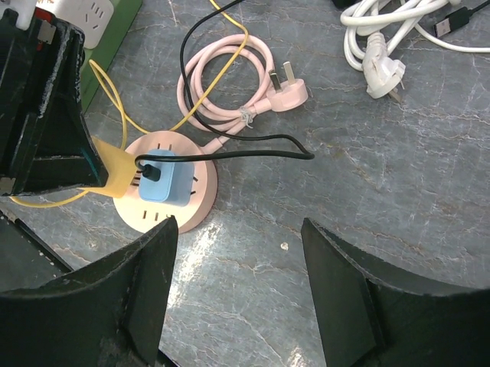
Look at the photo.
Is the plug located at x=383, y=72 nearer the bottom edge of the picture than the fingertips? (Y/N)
N.
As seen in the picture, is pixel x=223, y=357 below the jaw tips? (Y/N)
Y.
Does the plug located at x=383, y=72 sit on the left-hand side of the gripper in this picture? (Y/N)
N
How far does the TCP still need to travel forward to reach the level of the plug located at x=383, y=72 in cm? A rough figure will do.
Approximately 15 cm.
